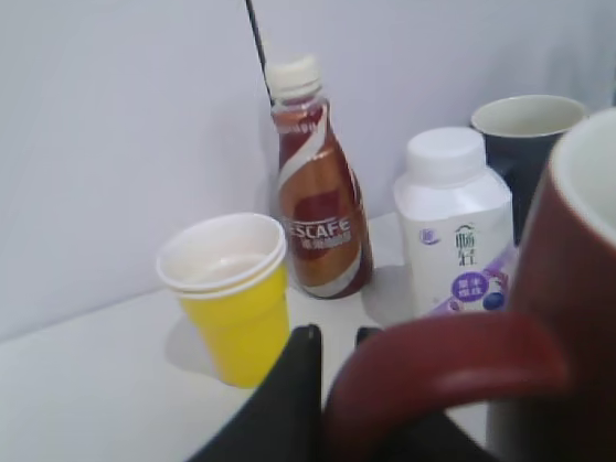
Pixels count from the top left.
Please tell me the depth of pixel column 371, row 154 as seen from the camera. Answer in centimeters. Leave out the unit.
43.9
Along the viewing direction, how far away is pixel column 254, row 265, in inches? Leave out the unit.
12.8
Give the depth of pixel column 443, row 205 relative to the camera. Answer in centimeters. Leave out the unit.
26.8
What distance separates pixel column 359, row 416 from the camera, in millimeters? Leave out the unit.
73
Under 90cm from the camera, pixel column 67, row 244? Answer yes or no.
yes
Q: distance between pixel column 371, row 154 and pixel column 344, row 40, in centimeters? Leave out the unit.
9.3
